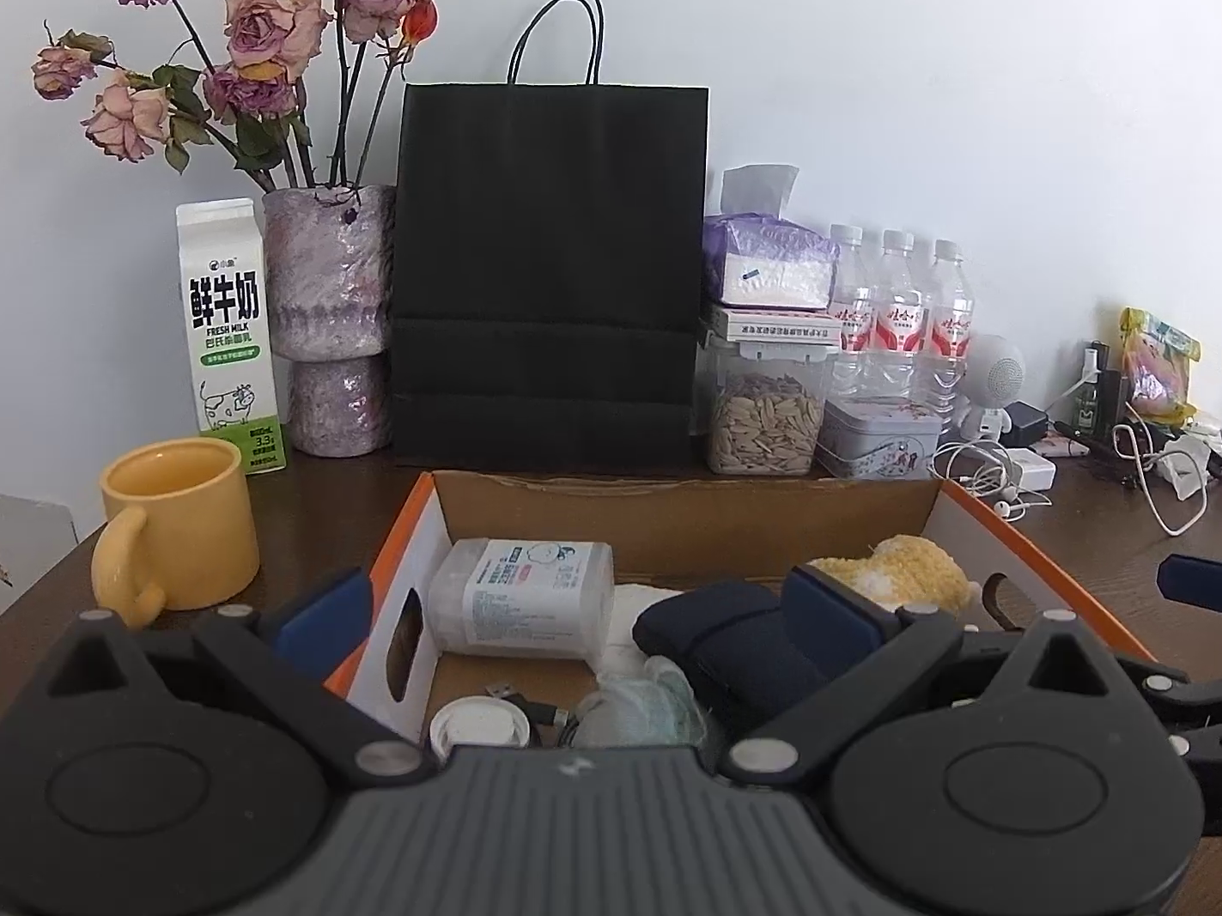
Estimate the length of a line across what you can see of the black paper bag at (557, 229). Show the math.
Actual span ≈ 24.5 cm
Opposite edges: (396, 223), (700, 235)
Span in pixels = √((700 − 396)² + (235 − 223)²) = 304 px
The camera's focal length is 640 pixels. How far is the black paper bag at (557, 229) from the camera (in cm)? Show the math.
Depth = focal length × actual span ÷ span in pixels = 640 × 24.5 ÷ 304 = 51.6 cm
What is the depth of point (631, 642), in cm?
30.3
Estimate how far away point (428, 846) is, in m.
0.045
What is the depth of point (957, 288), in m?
0.578
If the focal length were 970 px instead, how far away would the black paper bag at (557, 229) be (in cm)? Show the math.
Depth = focal length × actual span ÷ span in pixels = 970 × 24.5 ÷ 304 = 78.2 cm
